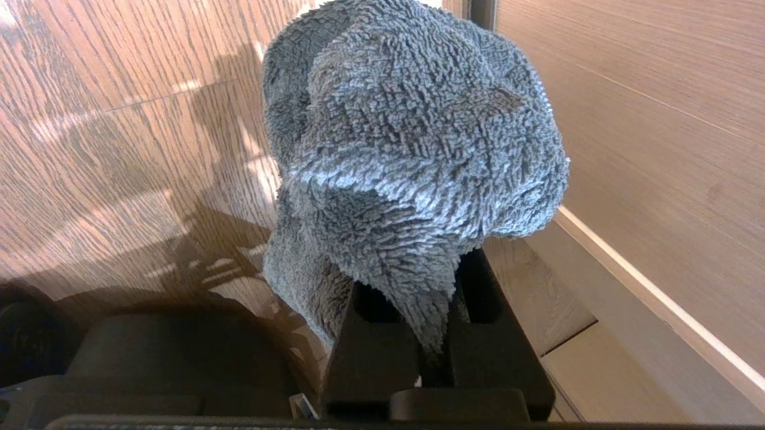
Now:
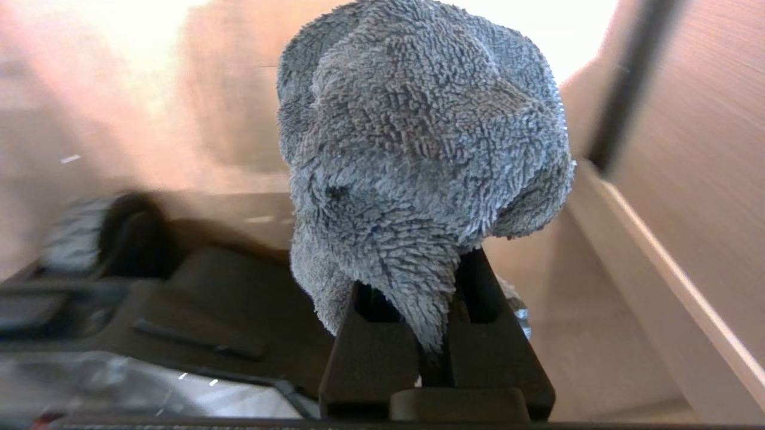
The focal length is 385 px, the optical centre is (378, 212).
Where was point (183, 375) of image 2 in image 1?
out of view
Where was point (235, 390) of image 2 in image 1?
out of view
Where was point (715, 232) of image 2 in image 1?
[575, 164]
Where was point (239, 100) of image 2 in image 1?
[91, 153]
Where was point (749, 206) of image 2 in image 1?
[591, 135]
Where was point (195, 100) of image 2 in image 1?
[36, 165]
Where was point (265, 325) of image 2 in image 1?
[195, 379]
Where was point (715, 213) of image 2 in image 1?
[570, 147]
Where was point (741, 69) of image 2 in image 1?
[554, 19]
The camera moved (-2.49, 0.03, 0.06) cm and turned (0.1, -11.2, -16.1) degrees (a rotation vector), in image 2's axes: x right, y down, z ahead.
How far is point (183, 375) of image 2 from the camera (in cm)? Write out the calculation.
Same point in image 1: out of view, so can't triangulate
Depth ~ 31.6 cm
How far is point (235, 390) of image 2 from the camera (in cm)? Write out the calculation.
Same point in image 1: out of view, so can't triangulate
Depth ~ 33.6 cm
